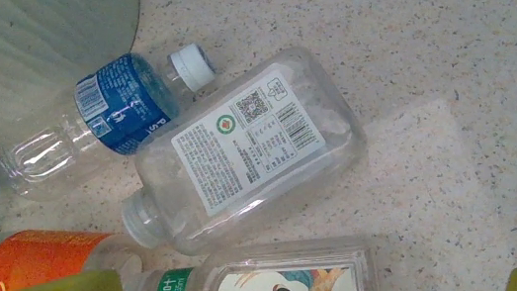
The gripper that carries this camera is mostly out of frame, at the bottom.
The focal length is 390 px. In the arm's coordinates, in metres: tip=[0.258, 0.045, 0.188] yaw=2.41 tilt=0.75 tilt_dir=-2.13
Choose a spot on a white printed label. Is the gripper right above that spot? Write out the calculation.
White printed label: at (260, 133)
Spot straight below the gripper: (349, 269)
Gap right in the picture: about -0.052 m
Gap up in the picture: about 0.081 m
Picture right, in the arm's axes = (cos(yaw), sin(yaw)) = (cos(2.41), sin(2.41)) = (-0.744, 0.668)
Picture up, in the arm's axes = (-sin(yaw), cos(yaw)) = (-0.668, -0.744)
Move = gap right * picture right + gap up * picture up = -0.052 * (-0.744, 0.668) + 0.081 * (-0.668, -0.744) = (-0.015, -0.095) m
Target = tip + move = (0.258, 0.045) + (-0.015, -0.095) = (0.243, -0.050) m
Length of the move = sqrt((-0.015)^2 + (-0.095)^2) = 0.096 m
Lined up (within 0.02 m)? 0.096 >= 0.02, so no
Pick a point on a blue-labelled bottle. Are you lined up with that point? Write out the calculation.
Blue-labelled bottle: at (51, 150)
Spot straight below the gripper: (349, 269)
Gap right in the picture: about -0.195 m
Gap up in the picture: about 0.076 m
Picture right, in the arm's axes = (cos(yaw), sin(yaw)) = (cos(2.41), sin(2.41)) = (-0.744, 0.668)
Picture up, in the arm's axes = (-sin(yaw), cos(yaw)) = (-0.668, -0.744)
Move = gap right * picture right + gap up * picture up = -0.195 * (-0.744, 0.668) + 0.076 * (-0.668, -0.744) = (0.094, -0.187) m
Target = tip + move = (0.258, 0.045) + (0.094, -0.187) = (0.352, -0.142) m
Length of the move = sqrt(0.094^2 + (-0.187)^2) = 0.209 m
Lined up (within 0.02 m)? 0.209 >= 0.02, so no
